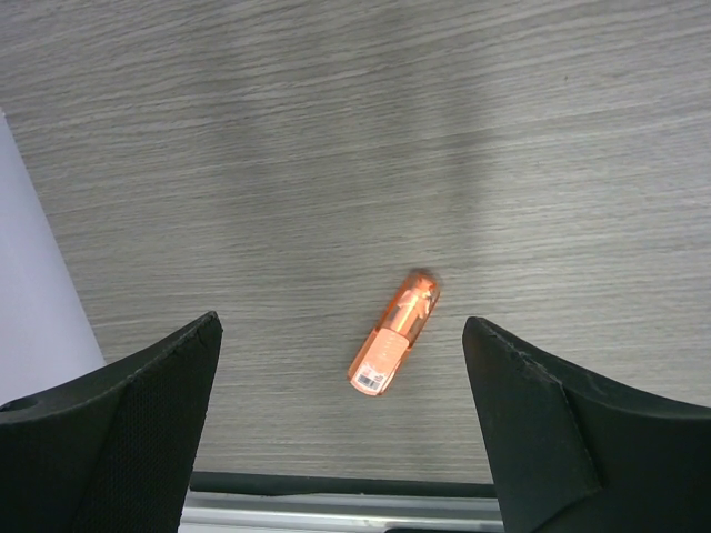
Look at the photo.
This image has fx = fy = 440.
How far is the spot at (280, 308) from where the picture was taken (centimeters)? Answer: 27.7
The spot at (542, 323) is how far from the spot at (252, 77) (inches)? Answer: 8.2
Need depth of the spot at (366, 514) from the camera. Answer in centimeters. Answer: 33.1
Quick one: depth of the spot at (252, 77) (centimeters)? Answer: 22.8
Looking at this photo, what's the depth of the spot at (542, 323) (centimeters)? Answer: 24.5
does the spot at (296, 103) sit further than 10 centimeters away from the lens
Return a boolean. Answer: true
